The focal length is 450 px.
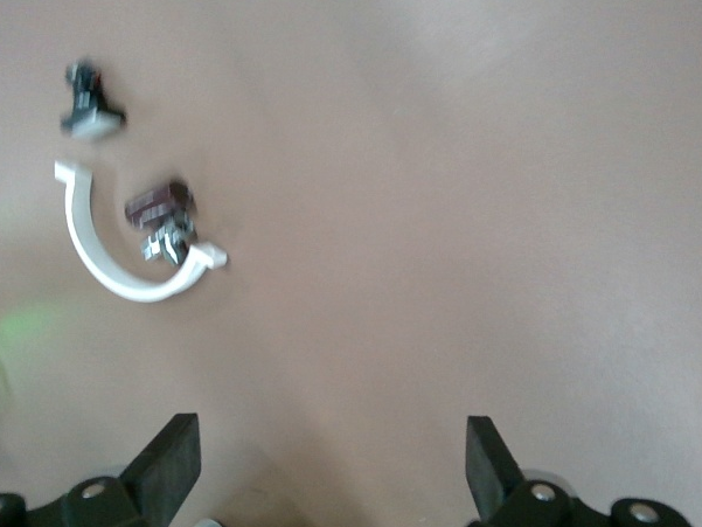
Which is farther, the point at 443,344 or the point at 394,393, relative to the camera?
the point at 394,393

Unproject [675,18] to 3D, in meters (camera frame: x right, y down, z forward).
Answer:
(0.211, -0.159, 0.289)

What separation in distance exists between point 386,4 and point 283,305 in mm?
269

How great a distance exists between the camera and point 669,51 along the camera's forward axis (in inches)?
11.58

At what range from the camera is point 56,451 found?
595 mm

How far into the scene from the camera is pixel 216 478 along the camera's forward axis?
0.517 meters

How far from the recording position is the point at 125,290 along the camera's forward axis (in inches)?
18.45

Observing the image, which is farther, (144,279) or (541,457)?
(144,279)

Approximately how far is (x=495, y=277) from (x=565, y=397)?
0.386 feet

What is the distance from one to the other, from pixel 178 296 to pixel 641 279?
421 millimetres

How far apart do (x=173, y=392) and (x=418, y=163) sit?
1.199ft

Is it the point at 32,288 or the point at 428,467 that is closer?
the point at 428,467

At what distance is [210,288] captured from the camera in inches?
17.90

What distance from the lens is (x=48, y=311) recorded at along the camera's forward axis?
21.13 inches

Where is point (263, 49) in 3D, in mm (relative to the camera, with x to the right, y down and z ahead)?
(-73, -179, 381)

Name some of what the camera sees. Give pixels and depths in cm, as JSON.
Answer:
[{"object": "white curved clip", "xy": [102, 265], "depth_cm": 47.9}]

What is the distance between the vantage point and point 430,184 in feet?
1.192

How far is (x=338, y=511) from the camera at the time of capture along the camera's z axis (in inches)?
18.62
